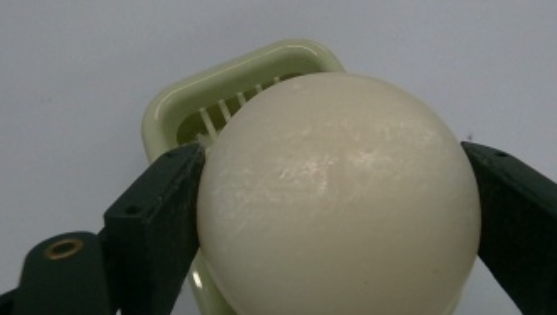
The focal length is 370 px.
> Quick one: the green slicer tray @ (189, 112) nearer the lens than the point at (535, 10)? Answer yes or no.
yes
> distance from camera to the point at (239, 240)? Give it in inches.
2.9 inches
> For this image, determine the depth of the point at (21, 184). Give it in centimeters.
17.5 centimeters
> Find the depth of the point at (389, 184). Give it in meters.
0.072 meters
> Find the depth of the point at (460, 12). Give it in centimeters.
19.4 centimeters
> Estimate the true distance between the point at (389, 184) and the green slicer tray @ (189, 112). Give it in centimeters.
10.5 centimeters
